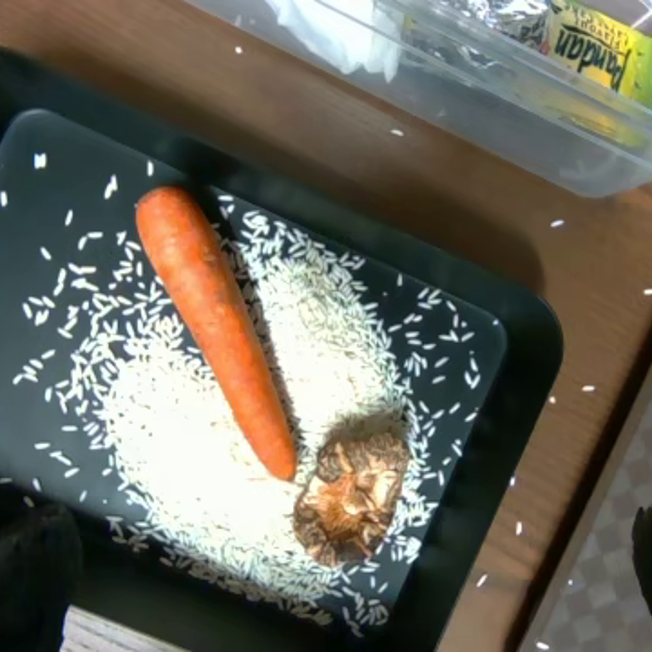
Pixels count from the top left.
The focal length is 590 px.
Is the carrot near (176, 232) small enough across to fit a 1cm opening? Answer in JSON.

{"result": false}

